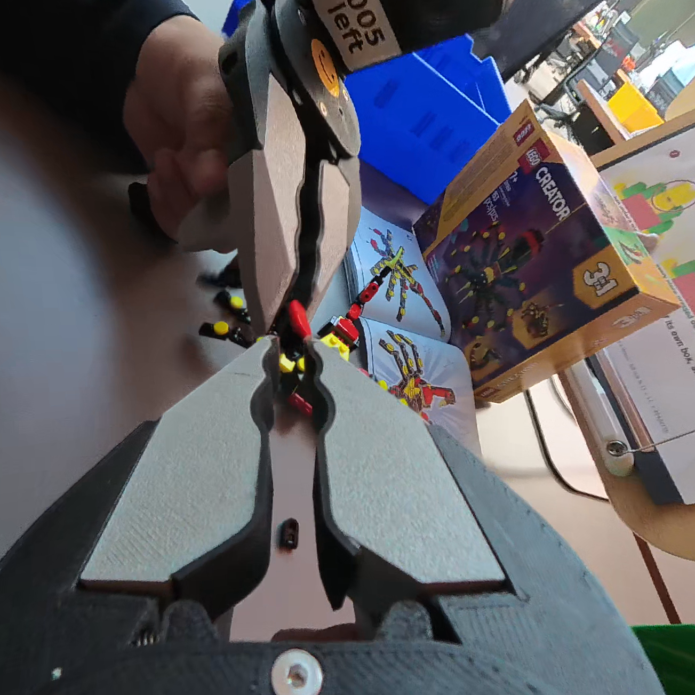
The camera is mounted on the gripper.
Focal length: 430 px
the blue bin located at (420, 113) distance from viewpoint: 435 millimetres
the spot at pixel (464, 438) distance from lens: 337 millimetres
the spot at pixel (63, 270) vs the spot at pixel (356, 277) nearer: the spot at pixel (63, 270)
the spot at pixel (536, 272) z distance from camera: 332 millimetres
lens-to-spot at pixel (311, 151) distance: 214 millimetres
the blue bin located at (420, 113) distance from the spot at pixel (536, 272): 206 millimetres
